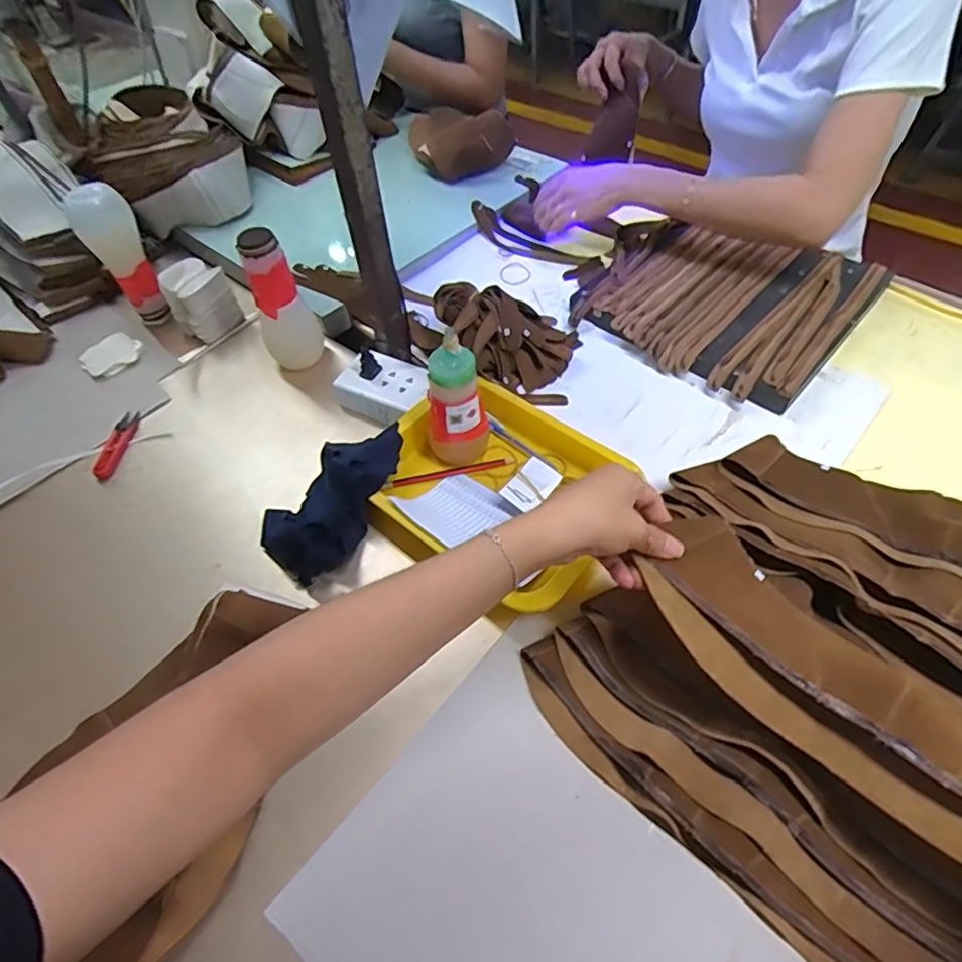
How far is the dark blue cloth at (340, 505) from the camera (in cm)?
58.1
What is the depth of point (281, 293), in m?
0.65
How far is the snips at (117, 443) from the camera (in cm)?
67.5
